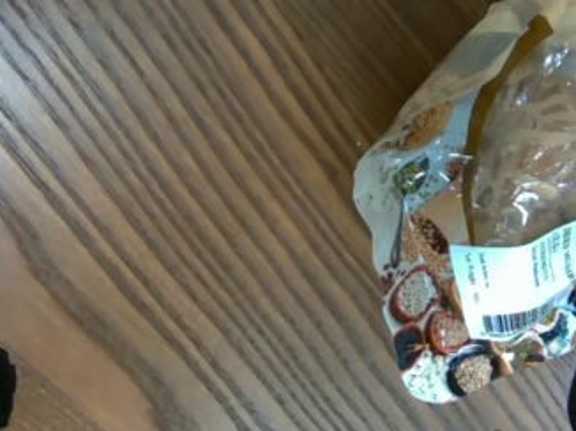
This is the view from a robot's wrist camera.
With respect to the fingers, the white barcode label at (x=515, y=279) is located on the right.
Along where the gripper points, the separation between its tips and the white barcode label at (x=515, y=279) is 7.0 cm.
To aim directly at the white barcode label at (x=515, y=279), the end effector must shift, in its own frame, down.
